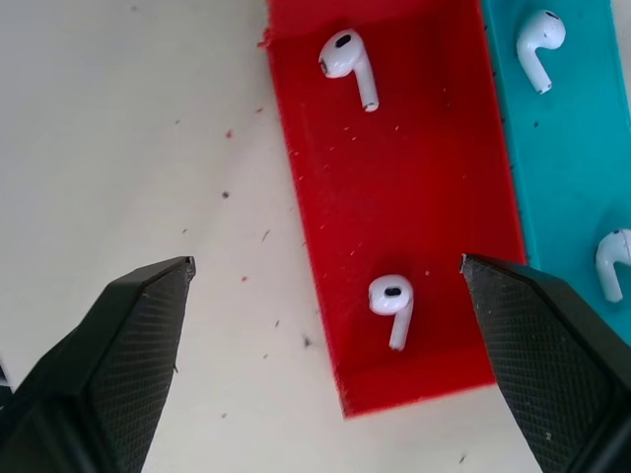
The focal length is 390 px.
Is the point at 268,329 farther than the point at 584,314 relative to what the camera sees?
Yes

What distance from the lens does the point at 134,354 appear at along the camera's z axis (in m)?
0.068

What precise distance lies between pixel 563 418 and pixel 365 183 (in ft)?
0.491

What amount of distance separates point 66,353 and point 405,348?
16.6 cm

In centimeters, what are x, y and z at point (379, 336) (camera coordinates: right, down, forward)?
(3.5, 5.2, 20.0)

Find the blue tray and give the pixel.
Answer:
[558,148]

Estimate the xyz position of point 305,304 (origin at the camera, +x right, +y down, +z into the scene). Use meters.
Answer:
(-0.003, 0.035, 0.203)

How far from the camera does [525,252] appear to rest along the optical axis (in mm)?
177

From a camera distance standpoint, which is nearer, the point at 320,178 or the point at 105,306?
the point at 105,306

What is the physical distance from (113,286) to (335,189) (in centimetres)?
14.0

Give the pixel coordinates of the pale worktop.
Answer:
(128,137)

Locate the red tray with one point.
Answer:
(415, 177)

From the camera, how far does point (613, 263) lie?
185mm

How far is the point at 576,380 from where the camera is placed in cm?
6.2

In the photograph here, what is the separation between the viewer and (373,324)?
0.201 m

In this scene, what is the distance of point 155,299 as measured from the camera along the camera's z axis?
79mm

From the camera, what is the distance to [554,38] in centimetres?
17.8

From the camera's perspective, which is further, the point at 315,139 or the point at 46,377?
the point at 315,139

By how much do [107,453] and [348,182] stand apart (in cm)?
16.2

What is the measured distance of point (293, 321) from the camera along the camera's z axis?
0.664ft
